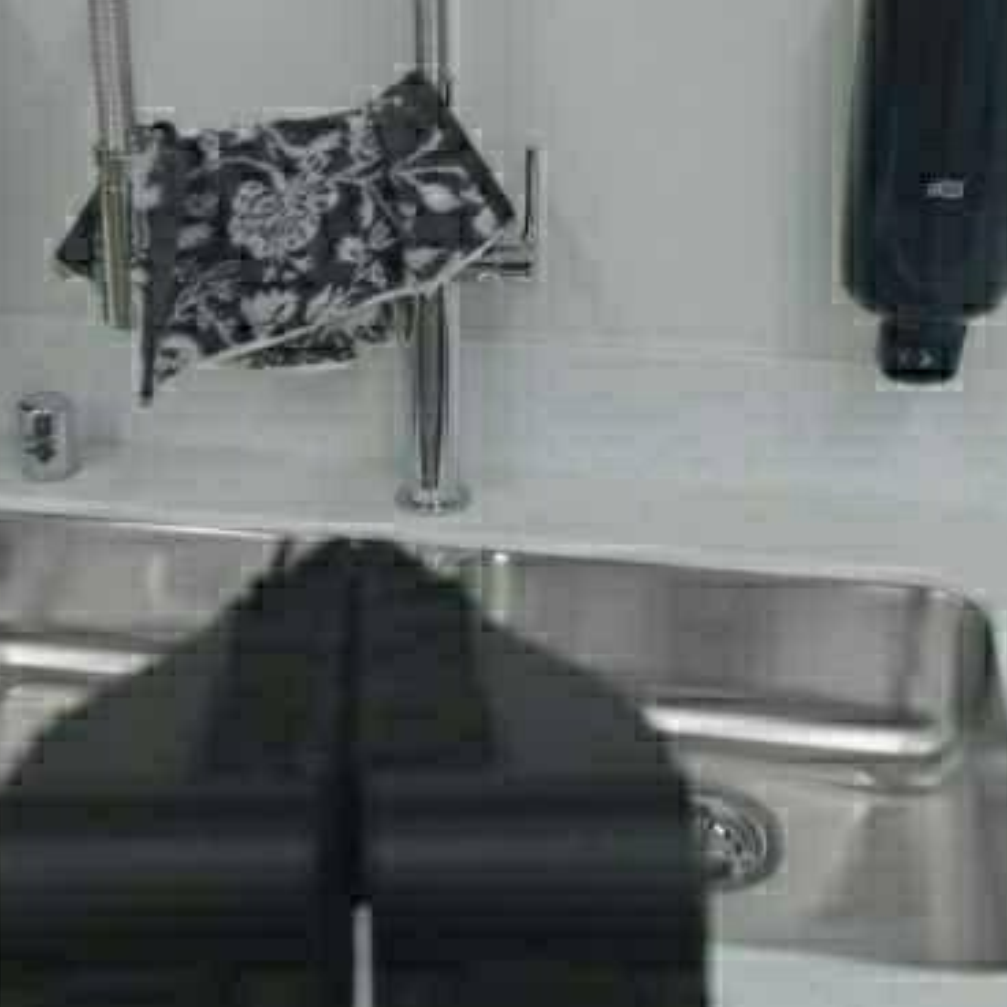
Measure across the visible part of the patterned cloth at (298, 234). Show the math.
Physical span ≈ 22.6 cm
Edge pixels: (134, 268), (502, 194)
Span in pixels = √((502 − 134)² + (268 − 194)²) = 375 px
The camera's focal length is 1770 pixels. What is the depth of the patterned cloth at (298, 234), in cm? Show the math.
Depth = focal length × physical span ÷ span in pixels = 1770 × 22.6 ÷ 375 = 106.7 cm
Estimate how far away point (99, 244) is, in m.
1.031
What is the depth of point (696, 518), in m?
1.146
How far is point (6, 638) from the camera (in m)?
1.212
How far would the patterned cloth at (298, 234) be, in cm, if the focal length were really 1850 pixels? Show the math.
Depth = focal length × physical span ÷ span in pixels = 1850 × 22.6 ÷ 375 = 111.5 cm
